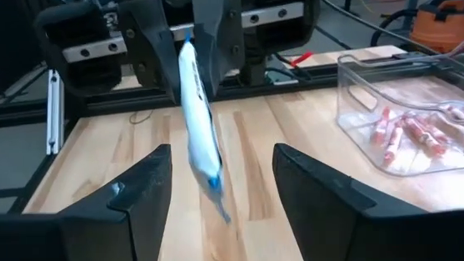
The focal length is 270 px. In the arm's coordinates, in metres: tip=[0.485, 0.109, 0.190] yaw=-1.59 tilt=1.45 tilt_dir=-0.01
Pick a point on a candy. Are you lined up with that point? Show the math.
Candy: pixel (198, 122)
Spot straight below the gripper: below the picture
Offset right in the picture ~ -0.011 m
Offset up in the picture ~ 0.008 m
Picture right, in the arm's axes = (cos(yaw), sin(yaw)) = (cos(-1.59), sin(-1.59)) = (-0.019, -1.000)
Picture up, in the arm's axes = (-sin(yaw), cos(yaw)) = (1.000, -0.019)
Move = offset right * picture right + offset up * picture up = -0.011 * (-0.019, -1.000) + 0.008 * (1.000, -0.019) = (0.008, 0.011) m
Goal = tip + move = (0.485, 0.109) + (0.008, 0.011) = (0.493, 0.120) m
Distance to move = sqrt(0.008**2 + 0.011**2) = 0.014 m
Lined up (within 0.02 m)? 0.014 < 0.02, so yes
